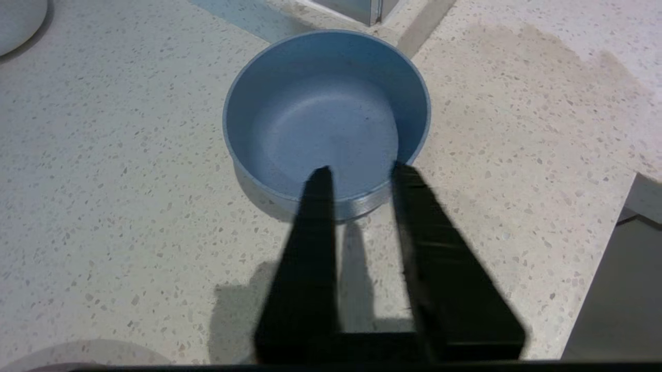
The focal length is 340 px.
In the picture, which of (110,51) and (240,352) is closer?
(240,352)

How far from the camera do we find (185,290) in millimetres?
211

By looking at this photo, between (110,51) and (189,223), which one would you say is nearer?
(189,223)

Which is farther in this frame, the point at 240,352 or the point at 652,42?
the point at 652,42

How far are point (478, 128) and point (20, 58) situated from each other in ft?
1.342

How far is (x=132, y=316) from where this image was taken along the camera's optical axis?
0.206 m

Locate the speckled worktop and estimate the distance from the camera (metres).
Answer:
(103,181), 0.252 metres

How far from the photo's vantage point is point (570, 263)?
0.202m

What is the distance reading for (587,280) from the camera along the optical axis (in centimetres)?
19.8

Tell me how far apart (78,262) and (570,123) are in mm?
355

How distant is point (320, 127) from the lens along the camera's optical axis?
0.244 meters

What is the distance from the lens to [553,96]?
24.8 cm

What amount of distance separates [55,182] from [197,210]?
4.75 inches

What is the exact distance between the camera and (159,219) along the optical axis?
9.18 inches

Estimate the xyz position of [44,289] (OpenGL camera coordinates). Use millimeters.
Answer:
(-184, -64, -219)

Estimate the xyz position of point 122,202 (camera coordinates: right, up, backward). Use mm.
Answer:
(-147, -9, -241)

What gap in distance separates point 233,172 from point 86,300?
0.403ft

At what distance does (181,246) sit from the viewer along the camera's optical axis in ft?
0.734

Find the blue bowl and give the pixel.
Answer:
[326, 114]
